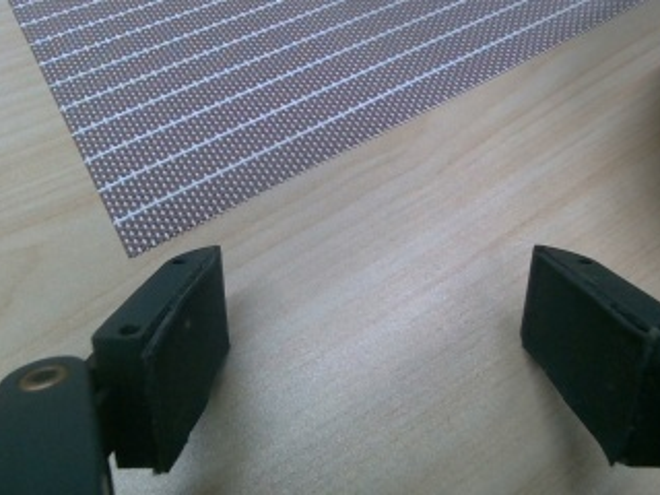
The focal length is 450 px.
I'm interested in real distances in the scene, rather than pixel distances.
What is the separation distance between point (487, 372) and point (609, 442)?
3.7 centimetres

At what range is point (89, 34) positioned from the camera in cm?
16.1

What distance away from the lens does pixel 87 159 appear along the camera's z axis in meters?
0.132

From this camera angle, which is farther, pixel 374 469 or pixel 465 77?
pixel 465 77

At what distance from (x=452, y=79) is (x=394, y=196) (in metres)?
0.053

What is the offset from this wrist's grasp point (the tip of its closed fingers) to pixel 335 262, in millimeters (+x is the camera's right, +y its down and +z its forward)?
(-9, -3, 2)

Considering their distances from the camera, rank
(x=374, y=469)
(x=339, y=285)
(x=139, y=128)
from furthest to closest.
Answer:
(x=139, y=128), (x=339, y=285), (x=374, y=469)

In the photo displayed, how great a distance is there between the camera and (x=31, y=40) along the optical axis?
16.0cm

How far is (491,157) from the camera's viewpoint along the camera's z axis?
0.437ft

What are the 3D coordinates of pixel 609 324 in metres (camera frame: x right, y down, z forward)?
(0.040, 0.011, 0.063)

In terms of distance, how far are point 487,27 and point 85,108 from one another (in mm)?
142

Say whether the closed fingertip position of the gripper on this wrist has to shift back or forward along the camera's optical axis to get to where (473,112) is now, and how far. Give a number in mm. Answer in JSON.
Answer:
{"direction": "forward", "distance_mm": 29}

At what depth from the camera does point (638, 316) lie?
6.0cm

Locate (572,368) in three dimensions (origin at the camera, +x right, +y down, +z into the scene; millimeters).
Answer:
(39, 20, 72)

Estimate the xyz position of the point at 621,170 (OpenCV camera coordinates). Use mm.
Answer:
(87, -23, 131)

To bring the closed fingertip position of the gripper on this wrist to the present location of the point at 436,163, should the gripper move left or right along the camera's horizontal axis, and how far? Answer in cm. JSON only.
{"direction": "right", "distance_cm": 2.1}

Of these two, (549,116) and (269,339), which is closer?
(269,339)

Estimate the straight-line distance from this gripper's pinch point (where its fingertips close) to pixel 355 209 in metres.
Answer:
0.021

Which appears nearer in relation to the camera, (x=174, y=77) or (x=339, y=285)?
(x=339, y=285)

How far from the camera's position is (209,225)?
0.121 m

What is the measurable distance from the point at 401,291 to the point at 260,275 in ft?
0.116

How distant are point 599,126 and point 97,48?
17.1 centimetres

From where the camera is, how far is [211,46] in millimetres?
157

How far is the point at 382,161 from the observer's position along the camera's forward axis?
0.132 m

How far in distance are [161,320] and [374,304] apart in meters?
0.056

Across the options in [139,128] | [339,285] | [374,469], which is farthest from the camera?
[139,128]

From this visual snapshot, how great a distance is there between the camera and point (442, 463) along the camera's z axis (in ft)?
0.302
